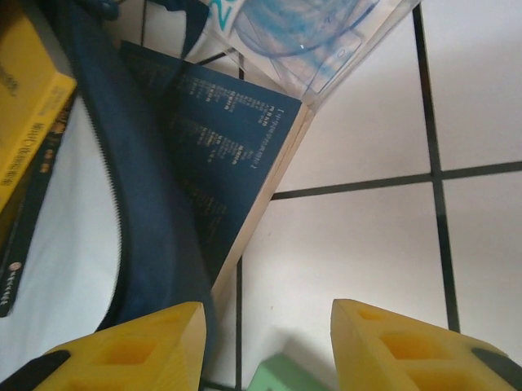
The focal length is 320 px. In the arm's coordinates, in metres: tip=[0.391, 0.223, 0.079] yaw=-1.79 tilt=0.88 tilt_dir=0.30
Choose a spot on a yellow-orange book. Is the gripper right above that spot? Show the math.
Yellow-orange book: pixel (24, 90)
Spot straight below the gripper: (340, 305)
Gap right in the picture ≈ -0.170 m
Gap up in the picture ≈ 0.133 m
Picture right, in the arm's axes = (cos(yaw), sin(yaw)) = (cos(-1.79), sin(-1.79)) = (-0.217, -0.976)
Picture up, in the arm's axes = (-sin(yaw), cos(yaw)) = (0.976, -0.217)
Move = gap right × picture right + gap up × picture up = -0.170 × (-0.217, -0.976) + 0.133 × (0.976, -0.217) = (0.167, 0.137) m
New position = tip + move = (0.391, 0.223) + (0.167, 0.137) = (0.558, 0.360) m
Distance to move = √(0.167² + 0.137²) = 0.216 m
Lined up (within 0.02 m)? 0.216 ≥ 0.02, so no
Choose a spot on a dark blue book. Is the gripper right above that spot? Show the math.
Dark blue book: pixel (228, 162)
Spot straight below the gripper: (340, 305)
Gap right in the picture ≈ -0.051 m
Gap up in the picture ≈ 0.076 m
Picture right, in the arm's axes = (cos(yaw), sin(yaw)) = (cos(-1.79), sin(-1.79)) = (-0.217, -0.976)
Picture up, in the arm's axes = (-sin(yaw), cos(yaw)) = (0.976, -0.217)
Move = gap right × picture right + gap up × picture up = -0.051 × (-0.217, -0.976) + 0.076 × (0.976, -0.217) = (0.085, 0.033) m
New position = tip + move = (0.391, 0.223) + (0.085, 0.033) = (0.476, 0.256) m
Distance to move = √(0.085² + 0.033²) = 0.091 m
Lined up (within 0.02 m)? 0.091 ≥ 0.02, so no
